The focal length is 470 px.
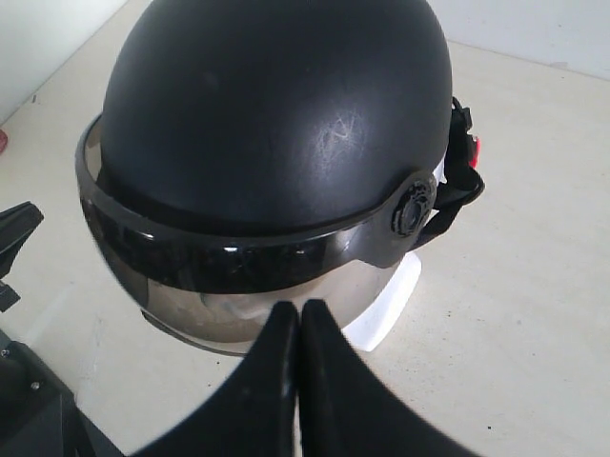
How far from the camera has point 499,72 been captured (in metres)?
0.656

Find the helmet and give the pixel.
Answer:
(276, 106)

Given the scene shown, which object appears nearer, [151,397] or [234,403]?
[234,403]

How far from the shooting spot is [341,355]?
3.50 inches

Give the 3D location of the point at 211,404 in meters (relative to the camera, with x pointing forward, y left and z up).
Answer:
(0.072, 0.014, -0.030)

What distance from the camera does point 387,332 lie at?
51.0cm

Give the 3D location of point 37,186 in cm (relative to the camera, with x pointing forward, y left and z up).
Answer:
(73.7, 41.4, 3.5)

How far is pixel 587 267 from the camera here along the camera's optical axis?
20.09 inches

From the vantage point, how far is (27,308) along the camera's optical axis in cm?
63.3

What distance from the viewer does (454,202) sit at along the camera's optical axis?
326 millimetres

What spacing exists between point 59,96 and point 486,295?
75.7 cm

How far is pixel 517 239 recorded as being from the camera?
1.771ft

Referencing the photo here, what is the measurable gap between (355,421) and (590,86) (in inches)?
27.00

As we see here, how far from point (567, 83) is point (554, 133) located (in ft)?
0.278

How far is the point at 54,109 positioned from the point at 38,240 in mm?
257

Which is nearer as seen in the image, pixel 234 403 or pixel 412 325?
pixel 234 403

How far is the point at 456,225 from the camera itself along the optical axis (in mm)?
562
